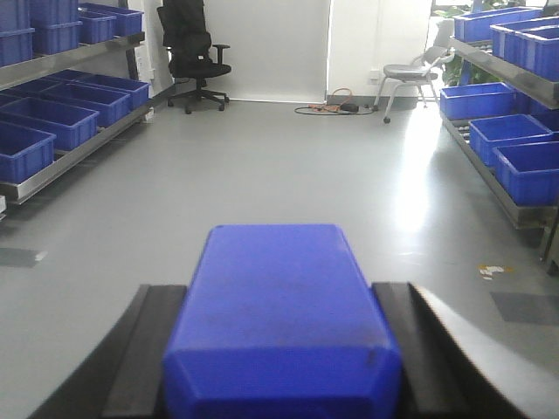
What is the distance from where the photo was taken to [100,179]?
8.876 feet

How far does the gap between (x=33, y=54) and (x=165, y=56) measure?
210.7 centimetres

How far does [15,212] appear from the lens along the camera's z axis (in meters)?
2.31

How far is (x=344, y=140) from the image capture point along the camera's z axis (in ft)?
11.00

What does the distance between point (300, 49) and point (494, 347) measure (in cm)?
441.2

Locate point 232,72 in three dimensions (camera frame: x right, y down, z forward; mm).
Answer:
(-475, -1259, 4442)

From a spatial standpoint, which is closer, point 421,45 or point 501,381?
point 501,381

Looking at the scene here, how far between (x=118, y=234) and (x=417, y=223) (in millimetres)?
1484

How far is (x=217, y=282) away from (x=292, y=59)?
14.485ft

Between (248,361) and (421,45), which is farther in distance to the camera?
(421,45)

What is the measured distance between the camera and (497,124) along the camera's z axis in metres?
2.55

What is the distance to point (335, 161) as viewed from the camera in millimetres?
2971

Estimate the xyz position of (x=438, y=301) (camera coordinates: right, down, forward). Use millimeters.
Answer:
(39, 26, 106)

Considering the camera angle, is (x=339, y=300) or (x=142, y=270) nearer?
(x=339, y=300)

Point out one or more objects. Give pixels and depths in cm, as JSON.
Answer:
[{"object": "wider blue block", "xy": [278, 262], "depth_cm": 10.7}]

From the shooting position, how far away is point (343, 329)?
8.3 centimetres

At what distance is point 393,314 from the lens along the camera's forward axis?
4.29 inches

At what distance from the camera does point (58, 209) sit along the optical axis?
7.685 feet
